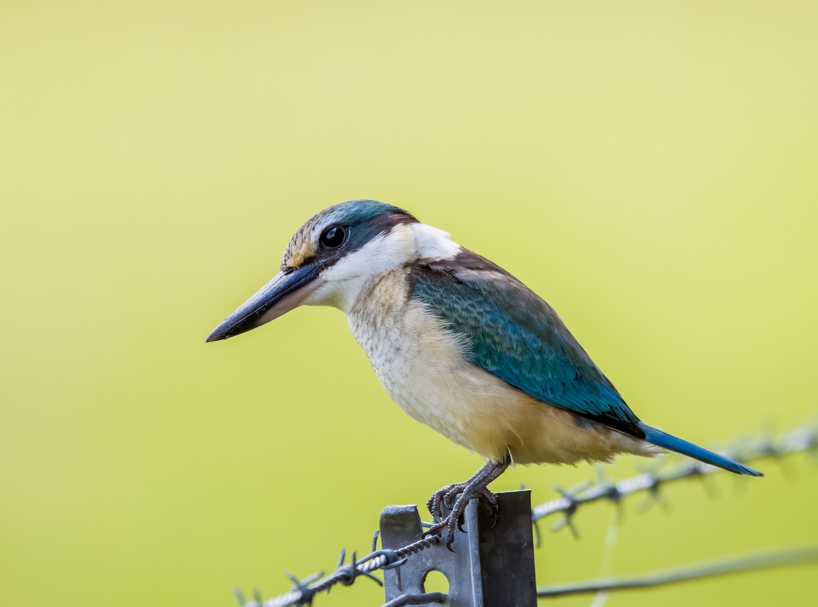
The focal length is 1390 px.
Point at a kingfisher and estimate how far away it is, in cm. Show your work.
Position in the image: (457, 347)
Opposite edges: (293, 240), (759, 473)
Size in pixels = √((759 − 293)² + (473 − 240)²) = 521 px
Actual size ≈ 18.0 cm
Distance = focal length × actual size ÷ size in pixels = 1390 × 18.0 ÷ 521 = 48.0 cm
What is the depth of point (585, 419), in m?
0.481
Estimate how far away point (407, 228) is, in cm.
50.7
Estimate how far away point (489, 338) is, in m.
0.472
